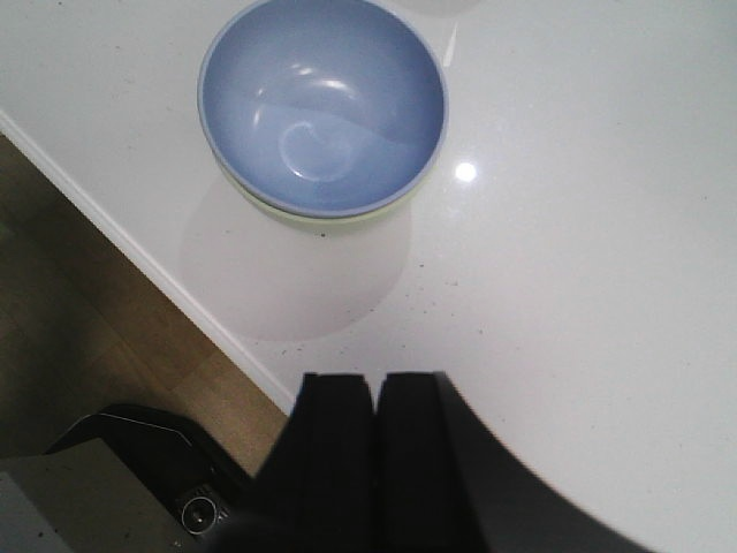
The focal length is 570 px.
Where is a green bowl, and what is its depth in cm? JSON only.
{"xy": [303, 214], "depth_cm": 29.5}
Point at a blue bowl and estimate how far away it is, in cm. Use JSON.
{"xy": [323, 101], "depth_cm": 36.7}
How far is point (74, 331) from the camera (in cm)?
104.9
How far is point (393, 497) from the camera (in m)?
0.082
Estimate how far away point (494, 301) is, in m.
0.348
